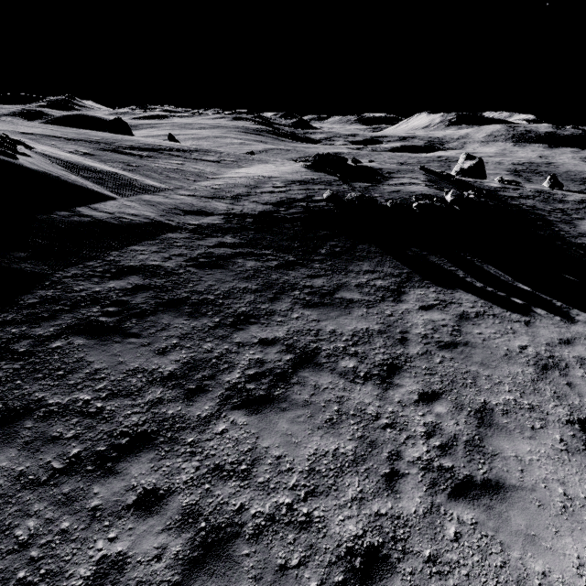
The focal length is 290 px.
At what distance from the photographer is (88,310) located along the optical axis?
7.49 meters

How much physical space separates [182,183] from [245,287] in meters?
12.3

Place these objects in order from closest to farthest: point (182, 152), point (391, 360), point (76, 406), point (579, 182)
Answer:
point (76, 406) < point (391, 360) < point (182, 152) < point (579, 182)

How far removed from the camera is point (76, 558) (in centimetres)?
379

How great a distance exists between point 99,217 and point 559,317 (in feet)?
57.2

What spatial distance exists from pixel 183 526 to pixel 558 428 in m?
7.61

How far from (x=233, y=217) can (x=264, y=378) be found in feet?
33.6

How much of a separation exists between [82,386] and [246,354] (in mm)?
3377

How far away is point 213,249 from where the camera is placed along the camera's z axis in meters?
11.7

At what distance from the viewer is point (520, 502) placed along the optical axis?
5.00 metres

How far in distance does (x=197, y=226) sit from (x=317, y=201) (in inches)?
286

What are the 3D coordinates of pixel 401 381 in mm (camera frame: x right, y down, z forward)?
(2662, 2167, 7188)

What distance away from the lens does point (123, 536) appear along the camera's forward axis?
4043mm

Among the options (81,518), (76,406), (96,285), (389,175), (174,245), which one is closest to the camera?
(81,518)

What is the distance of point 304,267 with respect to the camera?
11695mm

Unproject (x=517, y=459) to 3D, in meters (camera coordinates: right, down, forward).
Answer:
(4.35, 3.22, 5.67)

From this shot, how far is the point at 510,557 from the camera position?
434 centimetres

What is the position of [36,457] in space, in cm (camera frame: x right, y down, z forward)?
(-404, 259, 461)

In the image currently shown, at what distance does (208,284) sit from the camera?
9.50 meters

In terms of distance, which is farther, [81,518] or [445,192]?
[445,192]

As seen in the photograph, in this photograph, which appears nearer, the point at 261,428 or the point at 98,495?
the point at 98,495

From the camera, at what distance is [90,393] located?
567cm

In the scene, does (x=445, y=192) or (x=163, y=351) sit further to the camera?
(x=445, y=192)
